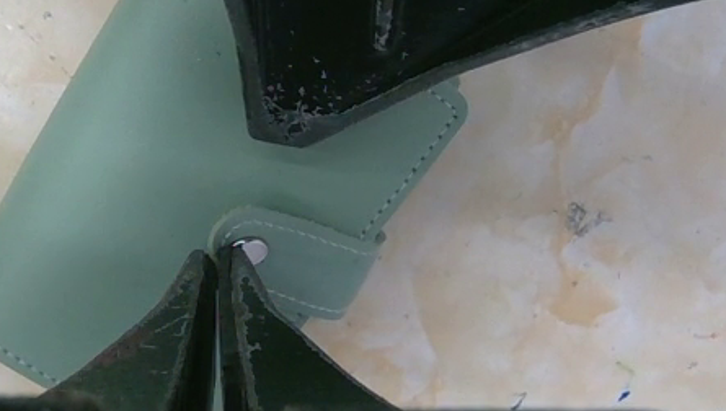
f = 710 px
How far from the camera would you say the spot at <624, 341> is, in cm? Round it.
22
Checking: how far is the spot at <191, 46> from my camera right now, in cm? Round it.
14
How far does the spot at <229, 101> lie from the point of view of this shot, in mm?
146
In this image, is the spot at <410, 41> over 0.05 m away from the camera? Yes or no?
Yes
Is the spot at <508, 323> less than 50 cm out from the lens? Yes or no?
Yes
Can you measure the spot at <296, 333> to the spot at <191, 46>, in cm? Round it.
7
